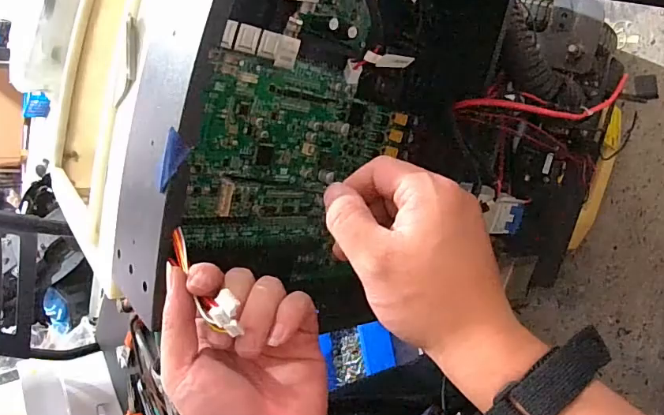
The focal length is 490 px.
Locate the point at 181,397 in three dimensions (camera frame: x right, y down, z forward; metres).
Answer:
(-0.079, 0.092, 0.224)

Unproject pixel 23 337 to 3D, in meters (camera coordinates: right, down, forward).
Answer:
(-0.603, 0.225, 0.776)

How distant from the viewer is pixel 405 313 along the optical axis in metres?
0.209

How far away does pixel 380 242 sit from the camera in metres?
0.216

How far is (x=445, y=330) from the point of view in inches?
8.07

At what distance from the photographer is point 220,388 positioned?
22.5 centimetres

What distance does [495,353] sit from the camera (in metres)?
0.192

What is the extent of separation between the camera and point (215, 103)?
0.295 meters

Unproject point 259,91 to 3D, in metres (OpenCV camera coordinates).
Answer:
(-0.049, -0.077, 0.316)

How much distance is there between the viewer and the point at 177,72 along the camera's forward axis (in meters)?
0.252

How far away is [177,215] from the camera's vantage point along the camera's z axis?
26.6 centimetres

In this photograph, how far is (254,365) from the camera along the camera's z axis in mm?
256
